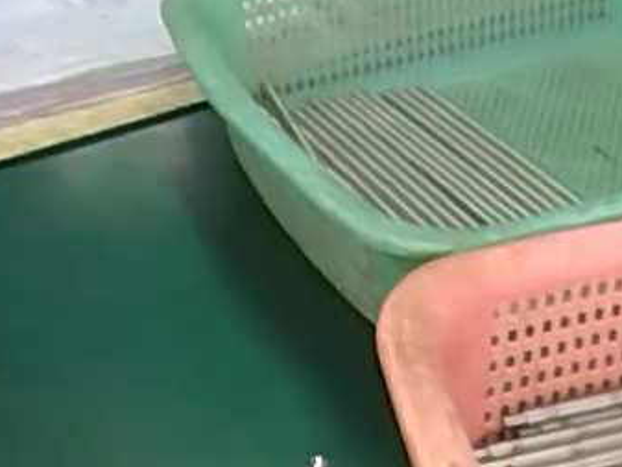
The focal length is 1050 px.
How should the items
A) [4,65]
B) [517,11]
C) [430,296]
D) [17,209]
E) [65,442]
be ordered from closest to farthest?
1. [430,296]
2. [65,442]
3. [17,209]
4. [4,65]
5. [517,11]

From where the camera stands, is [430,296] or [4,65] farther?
[4,65]

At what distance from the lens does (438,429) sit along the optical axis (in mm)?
252

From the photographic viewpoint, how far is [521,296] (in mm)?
313

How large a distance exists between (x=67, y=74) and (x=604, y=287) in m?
0.279

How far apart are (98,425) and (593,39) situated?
0.347 metres

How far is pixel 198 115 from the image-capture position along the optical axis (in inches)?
19.37

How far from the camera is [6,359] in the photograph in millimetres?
371

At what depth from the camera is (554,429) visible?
32.9 centimetres

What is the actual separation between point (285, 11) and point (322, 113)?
5.2 cm

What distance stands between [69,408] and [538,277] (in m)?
0.161

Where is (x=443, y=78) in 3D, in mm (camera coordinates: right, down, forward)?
(69, -80, 541)

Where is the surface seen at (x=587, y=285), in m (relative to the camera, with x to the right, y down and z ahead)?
(0.084, 0.016, 0.320)

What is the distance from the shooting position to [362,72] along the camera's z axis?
0.511 metres

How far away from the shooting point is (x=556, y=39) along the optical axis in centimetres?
55.5

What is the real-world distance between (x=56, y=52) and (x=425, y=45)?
0.181 metres

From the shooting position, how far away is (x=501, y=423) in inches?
13.02

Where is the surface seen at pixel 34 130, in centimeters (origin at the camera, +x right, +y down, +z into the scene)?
(-12.4, -4.6, 47.0)

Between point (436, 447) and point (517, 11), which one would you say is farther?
point (517, 11)

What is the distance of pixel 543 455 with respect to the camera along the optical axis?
0.322 meters

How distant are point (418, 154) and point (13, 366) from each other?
201 mm

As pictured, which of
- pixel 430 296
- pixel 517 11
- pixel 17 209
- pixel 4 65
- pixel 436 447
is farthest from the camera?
pixel 517 11

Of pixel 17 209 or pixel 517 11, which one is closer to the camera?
pixel 17 209
